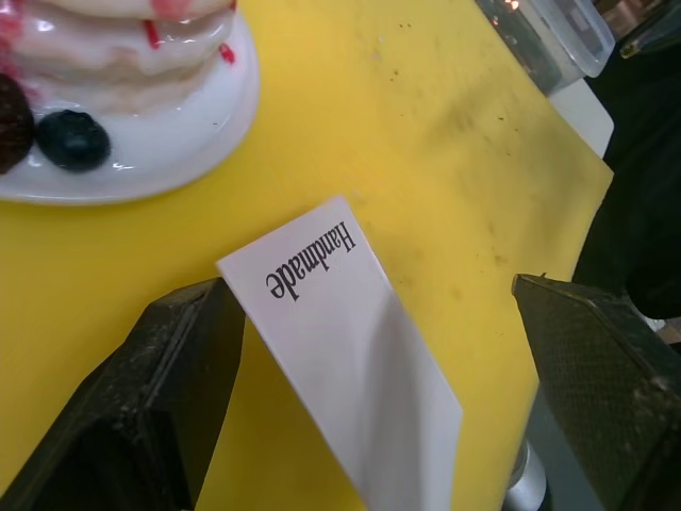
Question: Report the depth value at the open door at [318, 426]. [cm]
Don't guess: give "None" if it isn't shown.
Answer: None

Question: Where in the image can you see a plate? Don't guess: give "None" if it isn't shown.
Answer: [160, 149]

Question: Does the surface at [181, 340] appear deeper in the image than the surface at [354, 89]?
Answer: No

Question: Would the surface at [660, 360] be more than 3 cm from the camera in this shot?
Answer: Yes

